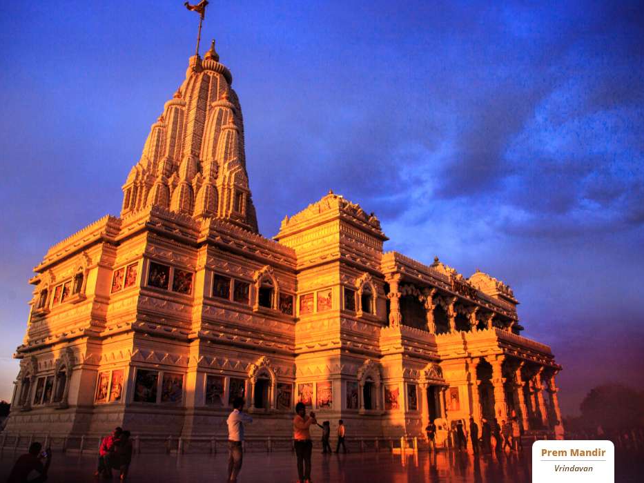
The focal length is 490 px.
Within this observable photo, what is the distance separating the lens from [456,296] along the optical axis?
40.9 meters

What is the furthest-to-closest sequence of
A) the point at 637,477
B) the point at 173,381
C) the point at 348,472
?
the point at 173,381, the point at 348,472, the point at 637,477

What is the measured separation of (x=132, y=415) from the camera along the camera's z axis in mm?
24844

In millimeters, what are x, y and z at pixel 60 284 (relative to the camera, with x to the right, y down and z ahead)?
(-17727, 2929, 33730)

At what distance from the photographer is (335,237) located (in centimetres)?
3465

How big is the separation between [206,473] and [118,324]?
52.1 feet

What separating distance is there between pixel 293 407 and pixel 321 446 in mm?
3994

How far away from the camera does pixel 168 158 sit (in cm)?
4439

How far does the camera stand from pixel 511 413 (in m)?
34.2

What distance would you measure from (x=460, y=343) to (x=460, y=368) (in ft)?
5.75

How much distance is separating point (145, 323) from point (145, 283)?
2369 millimetres

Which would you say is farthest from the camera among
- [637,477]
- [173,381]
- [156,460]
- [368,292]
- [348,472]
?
[368,292]

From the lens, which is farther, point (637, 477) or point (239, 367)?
point (239, 367)

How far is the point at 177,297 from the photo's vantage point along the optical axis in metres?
29.0

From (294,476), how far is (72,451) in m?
16.3

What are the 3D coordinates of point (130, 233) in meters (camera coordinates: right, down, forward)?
(-11.30, -0.47, 29.36)

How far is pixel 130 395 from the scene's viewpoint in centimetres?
2500

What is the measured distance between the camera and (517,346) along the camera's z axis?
3586 centimetres

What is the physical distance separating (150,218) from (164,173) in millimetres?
15536

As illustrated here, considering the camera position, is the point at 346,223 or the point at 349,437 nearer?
the point at 349,437

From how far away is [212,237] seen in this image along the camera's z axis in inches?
1207

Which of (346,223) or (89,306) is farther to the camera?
(346,223)

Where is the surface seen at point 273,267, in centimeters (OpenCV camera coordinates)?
(-337, 181, 3450)
